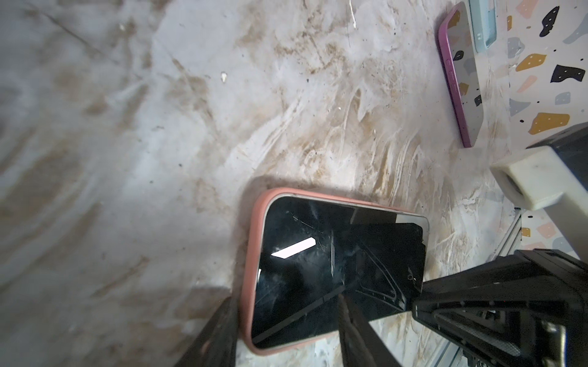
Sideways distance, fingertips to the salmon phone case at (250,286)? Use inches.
Roughly 0.7in left.
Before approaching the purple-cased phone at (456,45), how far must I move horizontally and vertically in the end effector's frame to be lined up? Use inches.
It's 7.2in right and 4.8in up.
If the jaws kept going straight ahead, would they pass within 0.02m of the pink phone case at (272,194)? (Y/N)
N.
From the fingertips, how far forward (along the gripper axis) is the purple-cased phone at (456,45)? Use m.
The purple-cased phone at (456,45) is 0.204m ahead.
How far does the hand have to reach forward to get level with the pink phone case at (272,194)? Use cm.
Close to 2.6cm.
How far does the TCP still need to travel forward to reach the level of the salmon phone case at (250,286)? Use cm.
That'd be 0.5cm.
